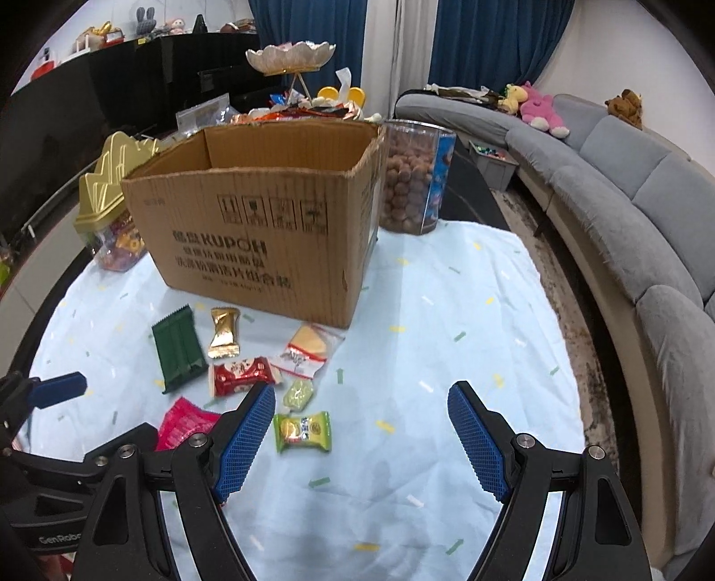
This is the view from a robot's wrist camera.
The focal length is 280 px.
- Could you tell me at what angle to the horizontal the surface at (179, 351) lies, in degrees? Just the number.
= 3
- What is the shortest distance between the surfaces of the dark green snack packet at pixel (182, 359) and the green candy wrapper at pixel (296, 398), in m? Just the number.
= 0.075
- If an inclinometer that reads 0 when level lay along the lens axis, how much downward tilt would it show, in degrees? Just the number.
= 47
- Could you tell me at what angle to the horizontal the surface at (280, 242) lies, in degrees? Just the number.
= 89
